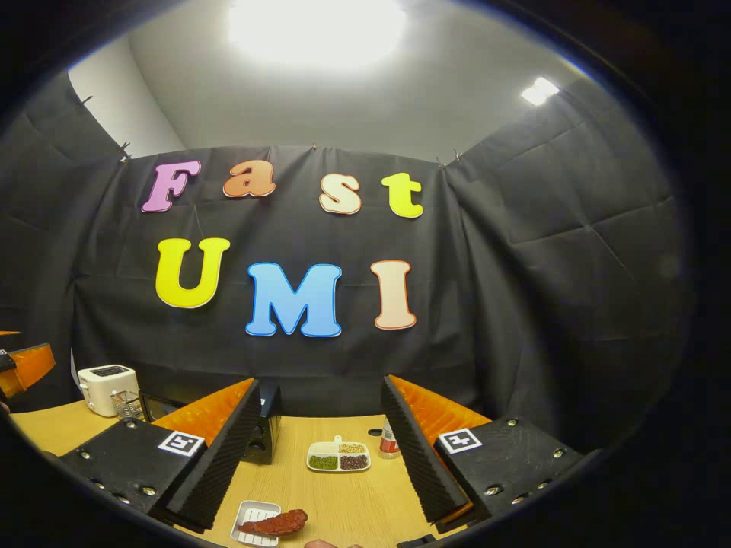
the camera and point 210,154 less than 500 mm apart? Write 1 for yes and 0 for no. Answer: 0
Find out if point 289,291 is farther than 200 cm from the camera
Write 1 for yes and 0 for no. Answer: 0
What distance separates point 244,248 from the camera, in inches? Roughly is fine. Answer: 31 in
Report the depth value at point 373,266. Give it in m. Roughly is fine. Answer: 0.90 m
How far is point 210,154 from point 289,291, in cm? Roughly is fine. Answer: 85 cm
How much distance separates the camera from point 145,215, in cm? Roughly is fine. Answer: 71 cm
